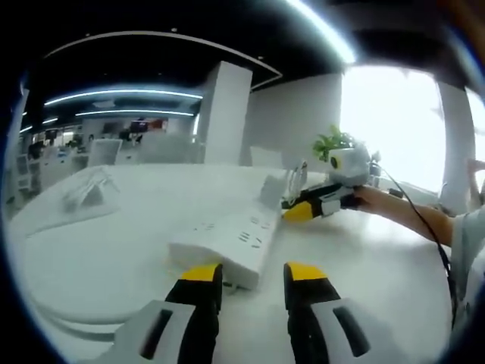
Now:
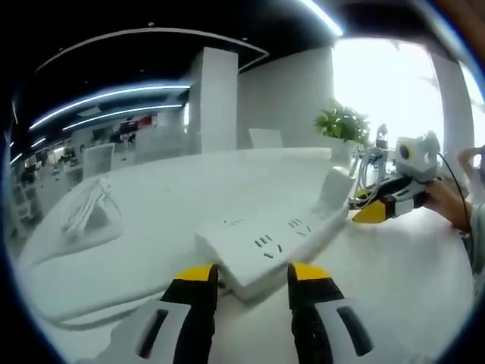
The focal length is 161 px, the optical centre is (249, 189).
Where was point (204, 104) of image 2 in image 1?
[214, 116]
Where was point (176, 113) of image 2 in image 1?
[187, 121]
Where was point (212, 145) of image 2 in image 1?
[216, 158]
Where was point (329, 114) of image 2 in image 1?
[326, 139]
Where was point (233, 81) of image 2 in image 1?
[244, 98]
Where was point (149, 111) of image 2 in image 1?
[161, 114]
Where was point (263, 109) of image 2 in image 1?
[269, 129]
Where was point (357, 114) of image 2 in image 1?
[354, 140]
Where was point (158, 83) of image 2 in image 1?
[173, 88]
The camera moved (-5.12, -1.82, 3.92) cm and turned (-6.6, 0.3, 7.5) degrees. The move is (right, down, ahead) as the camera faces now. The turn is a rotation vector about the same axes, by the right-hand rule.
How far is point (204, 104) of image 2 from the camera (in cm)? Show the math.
Same point in image 1: (214, 116)
Lens distortion: too large to triangulate
Depth by eye ≈ 206.1 cm
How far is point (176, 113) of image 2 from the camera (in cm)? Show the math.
Same point in image 1: (187, 121)
Lens distortion: too large to triangulate
Depth by eye ≈ 386.0 cm
